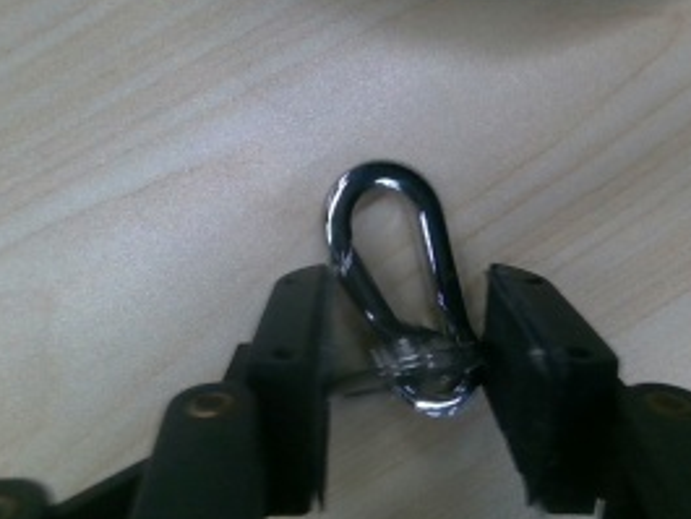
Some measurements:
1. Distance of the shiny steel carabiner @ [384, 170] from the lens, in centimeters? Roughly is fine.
11 cm.
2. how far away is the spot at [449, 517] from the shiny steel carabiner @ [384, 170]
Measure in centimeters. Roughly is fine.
Close to 7 cm.
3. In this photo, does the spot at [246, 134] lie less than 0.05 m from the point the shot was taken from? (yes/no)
no
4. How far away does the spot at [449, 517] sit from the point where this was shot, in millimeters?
The camera is 114 mm from the spot at [449, 517].
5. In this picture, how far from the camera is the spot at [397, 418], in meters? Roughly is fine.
0.11 m from the camera.
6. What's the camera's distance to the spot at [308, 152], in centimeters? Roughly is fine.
About 11 cm from the camera.
